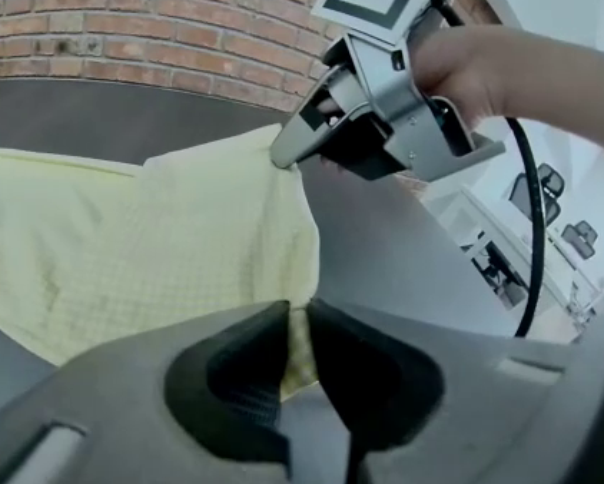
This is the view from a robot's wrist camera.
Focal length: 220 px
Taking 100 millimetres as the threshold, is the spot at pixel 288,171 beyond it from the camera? yes
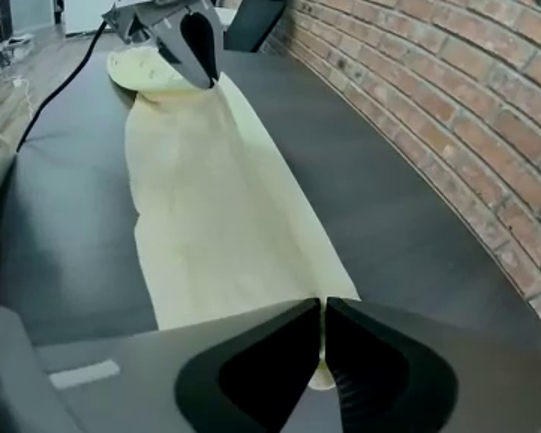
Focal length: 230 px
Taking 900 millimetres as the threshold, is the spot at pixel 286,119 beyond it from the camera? no
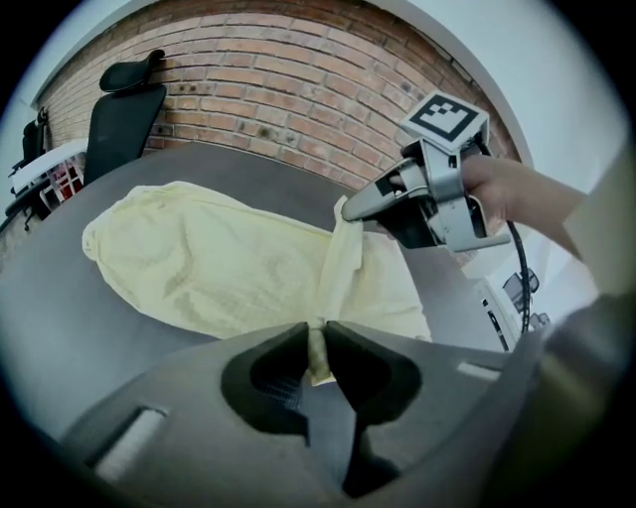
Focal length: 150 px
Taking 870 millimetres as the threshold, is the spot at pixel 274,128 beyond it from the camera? no
